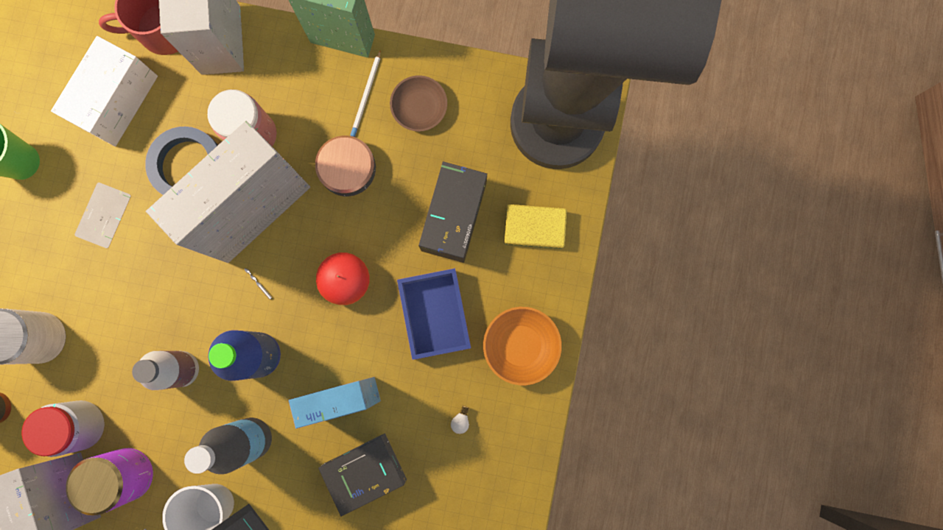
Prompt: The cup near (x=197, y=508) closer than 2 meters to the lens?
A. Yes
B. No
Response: A.

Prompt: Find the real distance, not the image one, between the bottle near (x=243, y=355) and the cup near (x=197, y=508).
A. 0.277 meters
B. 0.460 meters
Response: A.

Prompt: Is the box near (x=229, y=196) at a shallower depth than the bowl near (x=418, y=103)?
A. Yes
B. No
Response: A.

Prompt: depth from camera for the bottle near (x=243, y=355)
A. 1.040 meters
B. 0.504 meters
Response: A.

